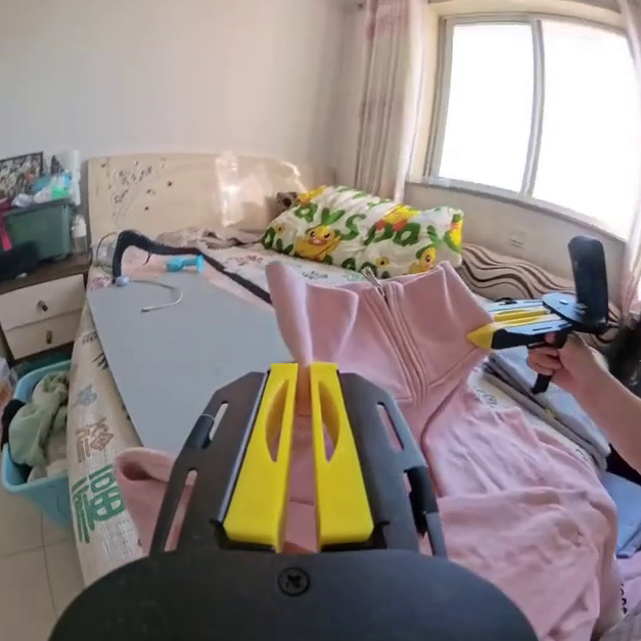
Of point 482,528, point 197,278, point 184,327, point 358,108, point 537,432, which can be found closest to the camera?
point 482,528

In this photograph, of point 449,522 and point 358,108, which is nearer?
point 449,522

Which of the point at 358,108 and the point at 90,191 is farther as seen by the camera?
the point at 358,108

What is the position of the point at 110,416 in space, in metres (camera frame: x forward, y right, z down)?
(0.436, -0.401, 0.174)

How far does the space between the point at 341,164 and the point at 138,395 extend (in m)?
2.758

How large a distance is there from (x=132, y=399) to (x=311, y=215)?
1.565 m

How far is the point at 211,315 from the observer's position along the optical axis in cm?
87.0

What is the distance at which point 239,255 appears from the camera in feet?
5.548

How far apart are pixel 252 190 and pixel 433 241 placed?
5.330 ft

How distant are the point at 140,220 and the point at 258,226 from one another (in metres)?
0.995

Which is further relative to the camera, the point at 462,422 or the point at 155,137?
the point at 155,137

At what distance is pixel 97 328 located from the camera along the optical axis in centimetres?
71.2

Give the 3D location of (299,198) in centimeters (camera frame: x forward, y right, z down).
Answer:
(191.0, -13.9, -84.7)

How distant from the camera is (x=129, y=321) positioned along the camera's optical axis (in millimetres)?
775

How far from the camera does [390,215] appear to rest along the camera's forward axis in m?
1.667

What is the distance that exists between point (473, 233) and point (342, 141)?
1.520 metres

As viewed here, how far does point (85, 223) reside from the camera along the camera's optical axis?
5.030 ft

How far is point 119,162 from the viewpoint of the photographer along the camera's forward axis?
1588mm

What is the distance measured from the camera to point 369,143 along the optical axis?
88.50 inches

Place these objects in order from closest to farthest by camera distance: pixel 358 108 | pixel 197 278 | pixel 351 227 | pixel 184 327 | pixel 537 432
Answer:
pixel 537 432 < pixel 184 327 < pixel 197 278 < pixel 351 227 < pixel 358 108

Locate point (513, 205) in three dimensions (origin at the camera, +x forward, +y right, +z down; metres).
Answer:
(1.667, 1.331, -0.821)

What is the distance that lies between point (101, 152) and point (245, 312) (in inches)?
73.72

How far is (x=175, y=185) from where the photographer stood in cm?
189.4
